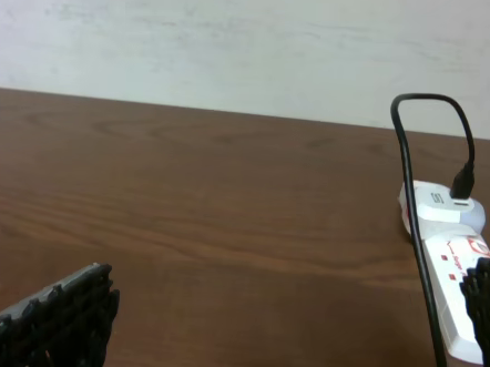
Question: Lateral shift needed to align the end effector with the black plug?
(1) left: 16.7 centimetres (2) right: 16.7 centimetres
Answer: (2)

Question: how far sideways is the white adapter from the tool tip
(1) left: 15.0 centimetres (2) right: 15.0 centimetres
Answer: (2)

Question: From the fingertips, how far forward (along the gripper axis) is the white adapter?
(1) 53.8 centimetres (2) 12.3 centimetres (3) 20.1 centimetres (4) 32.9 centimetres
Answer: (3)

